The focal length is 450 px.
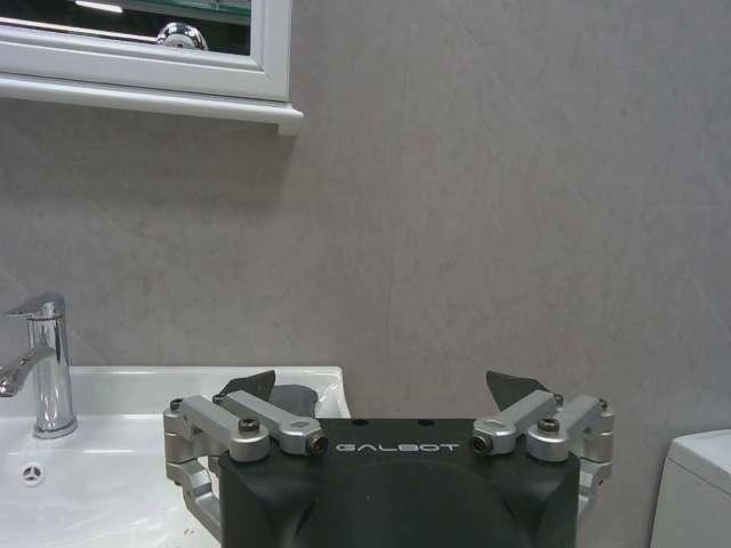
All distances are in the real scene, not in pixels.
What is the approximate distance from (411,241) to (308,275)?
177mm

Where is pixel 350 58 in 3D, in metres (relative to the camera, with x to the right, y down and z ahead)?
(-0.014, -0.330, 0.670)

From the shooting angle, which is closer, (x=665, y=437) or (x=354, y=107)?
(x=354, y=107)

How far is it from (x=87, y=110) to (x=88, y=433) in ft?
1.469

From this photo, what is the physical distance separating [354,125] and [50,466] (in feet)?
2.043

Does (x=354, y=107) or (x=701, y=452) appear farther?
(x=701, y=452)

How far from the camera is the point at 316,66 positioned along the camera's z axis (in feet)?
2.174

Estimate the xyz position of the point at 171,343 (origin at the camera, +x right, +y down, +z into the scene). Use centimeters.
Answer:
(-28.9, 10.2, 68.5)

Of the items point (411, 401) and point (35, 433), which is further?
point (411, 401)

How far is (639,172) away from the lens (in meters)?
0.789

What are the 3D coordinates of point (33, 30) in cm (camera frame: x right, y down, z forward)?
(-36.7, -27.9, 49.9)

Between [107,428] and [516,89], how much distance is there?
811 mm

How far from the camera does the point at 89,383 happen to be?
0.649m

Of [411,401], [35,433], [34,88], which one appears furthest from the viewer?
[411,401]

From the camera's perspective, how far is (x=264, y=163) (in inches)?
26.36

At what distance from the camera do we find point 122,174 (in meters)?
0.634

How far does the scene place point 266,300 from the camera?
703 millimetres

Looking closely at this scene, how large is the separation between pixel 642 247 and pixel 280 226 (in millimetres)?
655

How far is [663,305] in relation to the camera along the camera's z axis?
83.9cm

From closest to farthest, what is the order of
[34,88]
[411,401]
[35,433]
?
[34,88] → [35,433] → [411,401]

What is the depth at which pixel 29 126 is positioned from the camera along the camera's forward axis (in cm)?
60.3

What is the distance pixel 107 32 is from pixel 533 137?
2.092 ft

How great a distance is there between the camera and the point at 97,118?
2.025 feet
